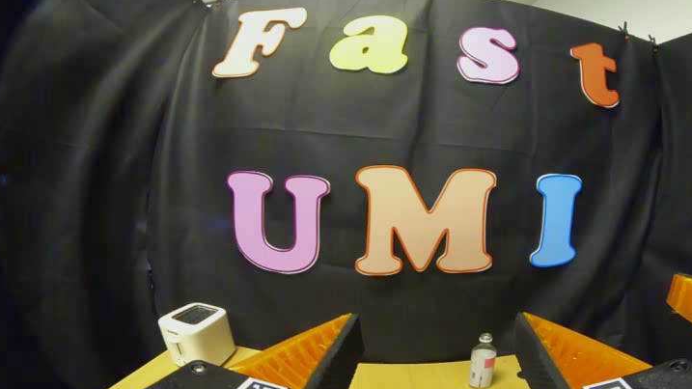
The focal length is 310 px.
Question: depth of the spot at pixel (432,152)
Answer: About 30.0 inches.

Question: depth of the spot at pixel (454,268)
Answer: About 28.6 inches.

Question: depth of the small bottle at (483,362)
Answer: About 21.6 inches.

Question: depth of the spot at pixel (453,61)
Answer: About 30.1 inches.

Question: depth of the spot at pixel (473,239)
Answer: About 28.4 inches.

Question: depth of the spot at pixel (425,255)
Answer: About 29.1 inches.

